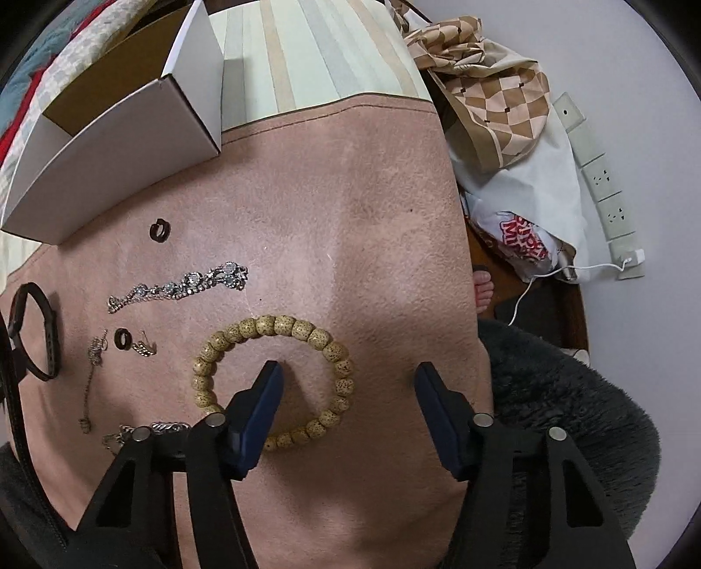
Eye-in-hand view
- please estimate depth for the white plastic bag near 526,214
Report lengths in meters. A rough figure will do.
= 0.42
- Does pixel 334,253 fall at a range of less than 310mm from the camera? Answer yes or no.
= yes
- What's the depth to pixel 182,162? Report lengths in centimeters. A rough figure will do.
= 12
